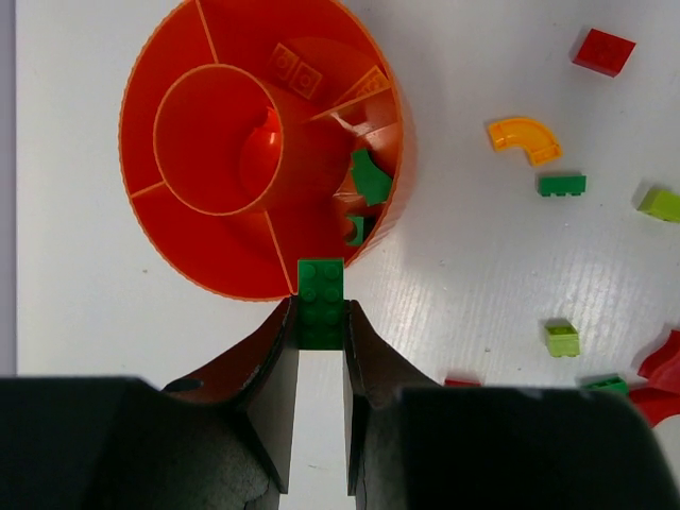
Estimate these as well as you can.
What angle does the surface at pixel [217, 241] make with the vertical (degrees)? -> ~9°.
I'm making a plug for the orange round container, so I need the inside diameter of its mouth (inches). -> ~2.3 in.
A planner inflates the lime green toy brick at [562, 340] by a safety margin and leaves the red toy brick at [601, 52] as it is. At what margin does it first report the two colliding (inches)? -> ~5.5 in.
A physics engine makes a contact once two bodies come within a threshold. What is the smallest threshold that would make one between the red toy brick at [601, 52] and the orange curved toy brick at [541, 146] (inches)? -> ~1.3 in.
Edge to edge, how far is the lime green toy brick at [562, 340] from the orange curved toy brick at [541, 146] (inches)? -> ~3.8 in.
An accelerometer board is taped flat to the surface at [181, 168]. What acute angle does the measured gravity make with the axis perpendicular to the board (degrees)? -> ~85°.
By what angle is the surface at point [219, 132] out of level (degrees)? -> ~86°.
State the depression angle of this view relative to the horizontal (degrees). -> ~71°.
